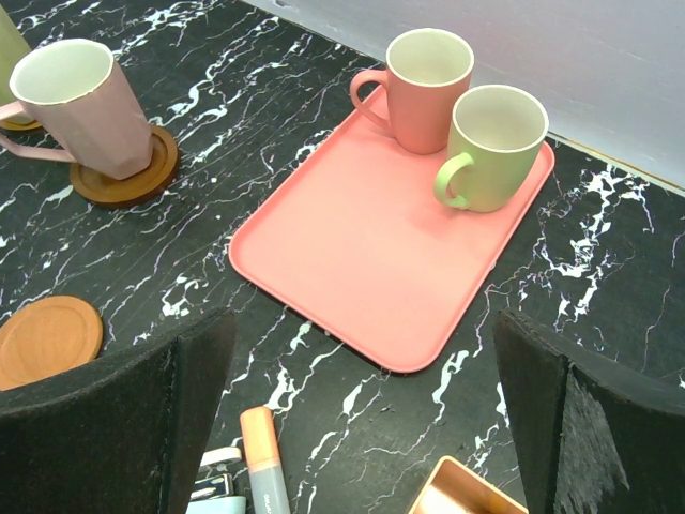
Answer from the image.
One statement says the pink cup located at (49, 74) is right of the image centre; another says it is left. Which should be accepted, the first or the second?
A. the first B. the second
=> B.
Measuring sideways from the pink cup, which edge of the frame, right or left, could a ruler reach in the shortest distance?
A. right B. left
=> B.
